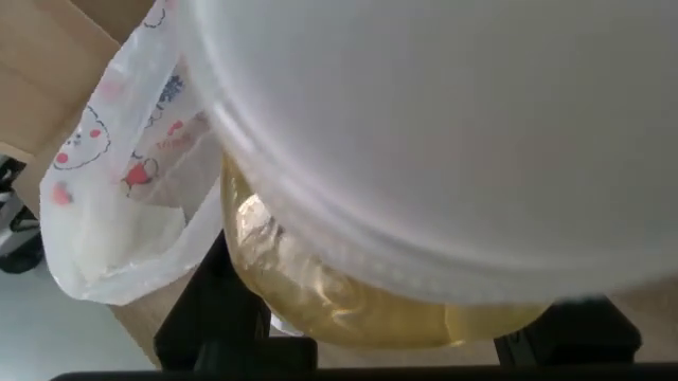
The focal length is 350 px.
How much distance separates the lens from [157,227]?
0.43 metres

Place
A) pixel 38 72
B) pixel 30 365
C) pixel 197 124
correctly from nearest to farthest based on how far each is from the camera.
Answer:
pixel 197 124, pixel 38 72, pixel 30 365

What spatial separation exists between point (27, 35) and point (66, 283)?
48.3cm

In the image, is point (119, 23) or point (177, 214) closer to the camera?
point (177, 214)

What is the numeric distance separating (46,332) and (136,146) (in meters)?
1.53

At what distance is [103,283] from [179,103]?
0.23m

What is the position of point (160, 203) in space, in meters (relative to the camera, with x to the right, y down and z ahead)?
(-0.232, 0.020, 0.450)

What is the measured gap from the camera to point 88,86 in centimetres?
66.2

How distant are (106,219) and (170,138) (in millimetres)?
131

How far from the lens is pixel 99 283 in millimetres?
336

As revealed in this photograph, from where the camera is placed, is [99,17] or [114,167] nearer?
[114,167]

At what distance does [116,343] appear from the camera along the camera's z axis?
1.30 metres

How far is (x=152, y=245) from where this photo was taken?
1.345 ft

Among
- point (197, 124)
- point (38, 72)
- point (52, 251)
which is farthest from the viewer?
point (38, 72)

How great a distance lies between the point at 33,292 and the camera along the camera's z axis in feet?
5.11

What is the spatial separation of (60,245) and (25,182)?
12.61 inches

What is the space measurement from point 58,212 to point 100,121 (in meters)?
0.11

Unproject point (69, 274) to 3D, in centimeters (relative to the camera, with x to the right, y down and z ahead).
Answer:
(-28.3, 9.1, 36.0)

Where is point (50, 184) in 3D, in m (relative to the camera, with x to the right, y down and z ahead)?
(-0.321, -0.004, 0.381)

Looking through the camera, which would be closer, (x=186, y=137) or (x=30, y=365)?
(x=186, y=137)

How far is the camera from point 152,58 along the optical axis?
38.1cm

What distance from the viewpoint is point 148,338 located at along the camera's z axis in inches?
14.29

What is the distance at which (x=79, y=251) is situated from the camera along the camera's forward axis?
38.3cm
